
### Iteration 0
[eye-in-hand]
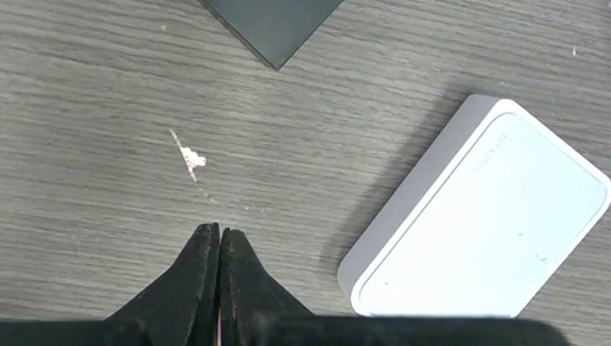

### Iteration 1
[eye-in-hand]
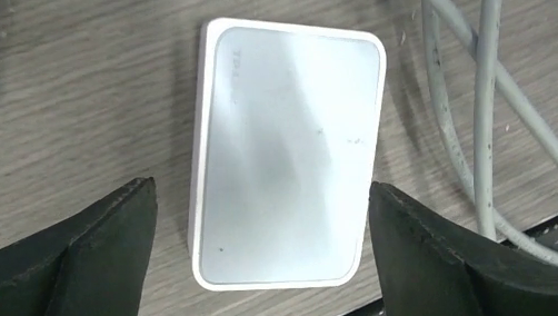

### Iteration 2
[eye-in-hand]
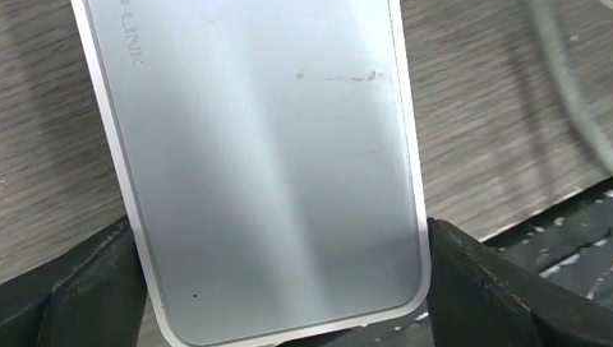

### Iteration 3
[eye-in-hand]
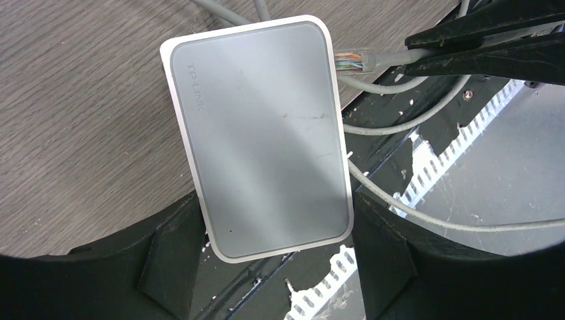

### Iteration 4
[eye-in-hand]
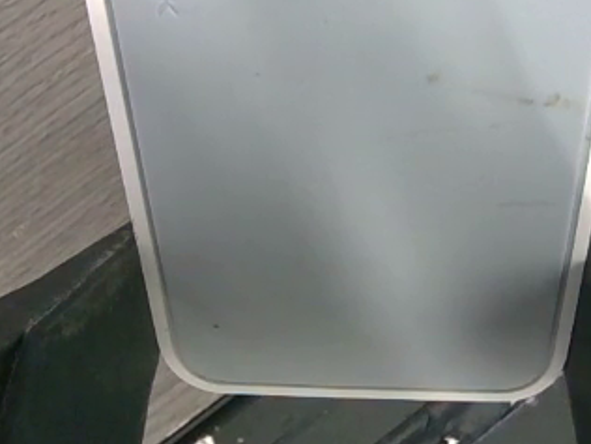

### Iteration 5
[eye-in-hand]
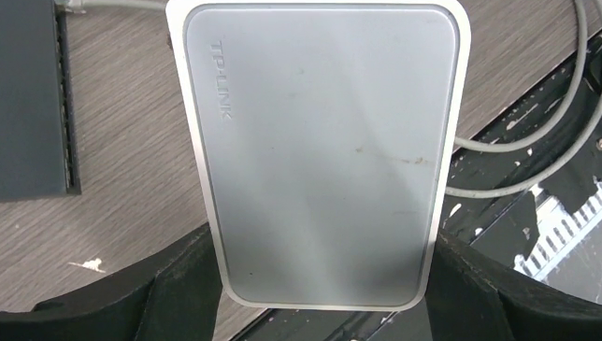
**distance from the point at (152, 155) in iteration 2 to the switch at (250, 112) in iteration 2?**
2.4 centimeters

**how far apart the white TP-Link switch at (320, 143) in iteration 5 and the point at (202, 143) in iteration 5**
3.1 centimeters

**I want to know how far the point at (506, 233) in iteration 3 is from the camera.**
36.5 centimeters

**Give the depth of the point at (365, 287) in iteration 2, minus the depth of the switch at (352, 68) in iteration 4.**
3.1 centimeters

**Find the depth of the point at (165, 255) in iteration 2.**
12.9 centimeters

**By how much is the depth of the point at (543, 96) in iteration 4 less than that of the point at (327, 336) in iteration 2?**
8.7 centimeters

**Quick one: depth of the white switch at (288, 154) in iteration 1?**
18.1 centimeters

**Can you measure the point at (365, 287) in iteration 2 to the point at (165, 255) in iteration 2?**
4.9 centimeters

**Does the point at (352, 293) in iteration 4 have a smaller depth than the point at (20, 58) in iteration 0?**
yes

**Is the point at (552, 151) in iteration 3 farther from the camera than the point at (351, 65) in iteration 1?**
yes

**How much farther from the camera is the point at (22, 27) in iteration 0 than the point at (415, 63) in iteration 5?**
9.3 centimeters

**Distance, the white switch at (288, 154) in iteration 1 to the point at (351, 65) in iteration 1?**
4.1 centimeters

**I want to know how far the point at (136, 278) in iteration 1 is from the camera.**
12.9 centimeters

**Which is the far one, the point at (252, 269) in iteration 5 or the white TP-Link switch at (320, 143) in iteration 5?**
the point at (252, 269) in iteration 5

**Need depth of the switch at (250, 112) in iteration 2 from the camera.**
12.2 centimeters

